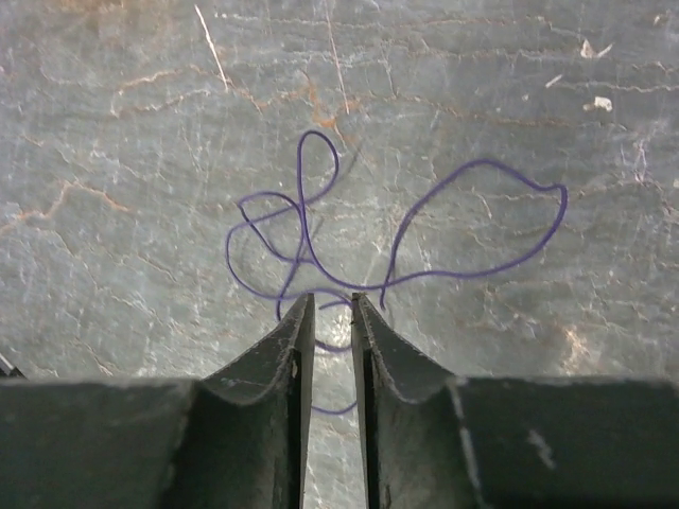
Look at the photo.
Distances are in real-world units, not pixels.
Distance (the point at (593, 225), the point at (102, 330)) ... 0.329 m
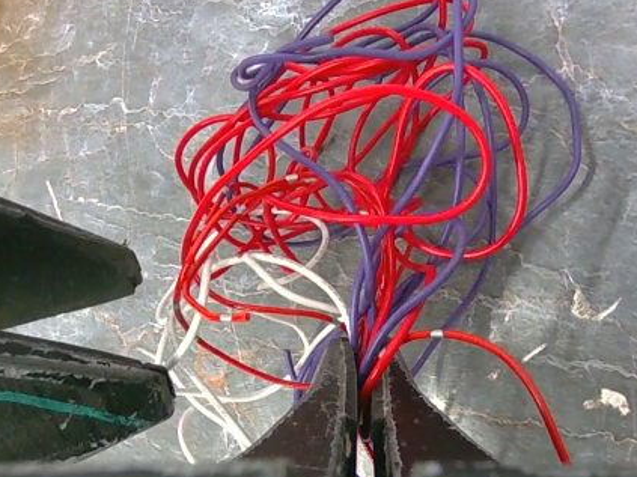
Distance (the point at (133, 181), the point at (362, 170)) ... 0.109 m
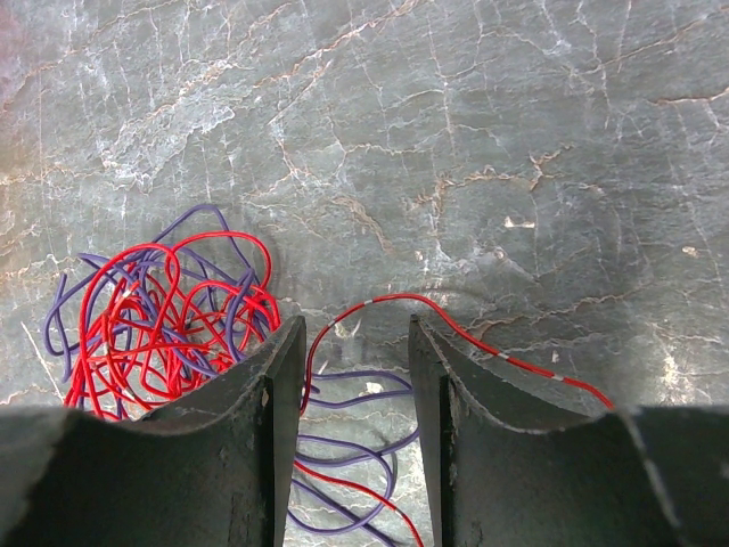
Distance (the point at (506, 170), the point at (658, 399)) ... 0.078 m
